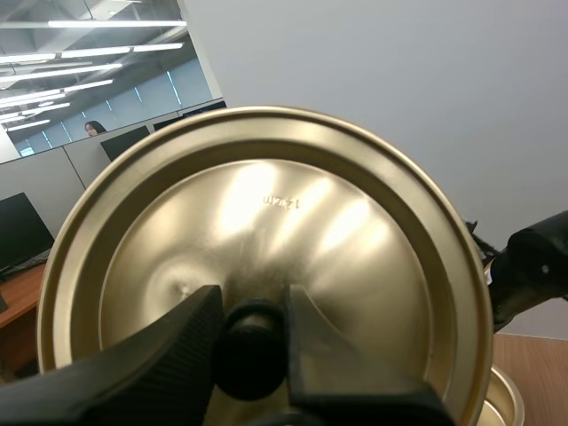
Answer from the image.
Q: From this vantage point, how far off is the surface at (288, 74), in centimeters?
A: 58.4 cm
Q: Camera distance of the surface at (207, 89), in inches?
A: 161.8 in
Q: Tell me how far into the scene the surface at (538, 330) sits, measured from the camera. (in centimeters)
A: 59.6 cm
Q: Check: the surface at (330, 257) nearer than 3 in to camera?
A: nope
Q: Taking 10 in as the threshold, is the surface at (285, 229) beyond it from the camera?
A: nope
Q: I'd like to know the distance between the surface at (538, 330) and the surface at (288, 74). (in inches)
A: 24.4 in
